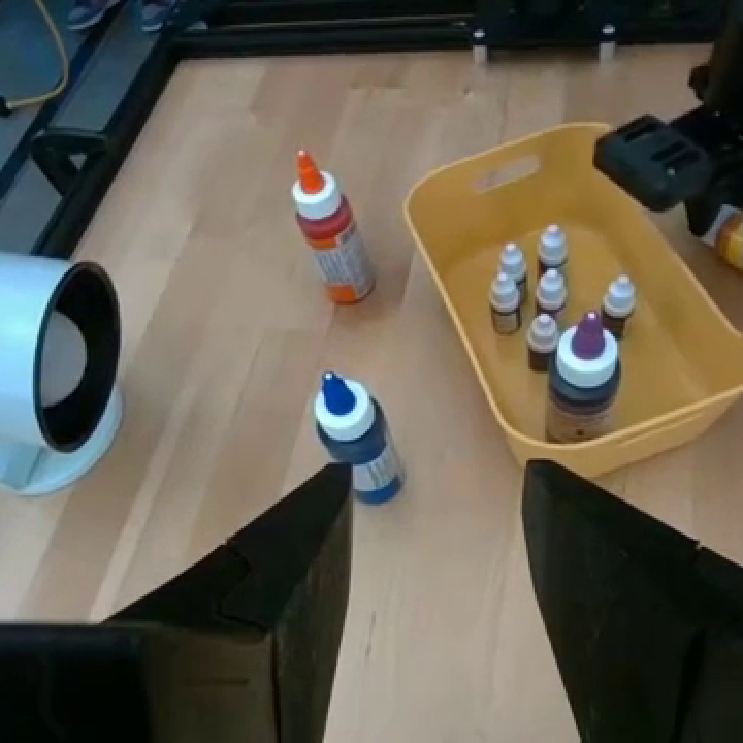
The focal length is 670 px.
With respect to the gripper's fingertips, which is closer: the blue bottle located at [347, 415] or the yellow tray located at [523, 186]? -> blue bottle
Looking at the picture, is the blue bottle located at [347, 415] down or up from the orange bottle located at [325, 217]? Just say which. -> down
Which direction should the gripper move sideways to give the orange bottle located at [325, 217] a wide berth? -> right
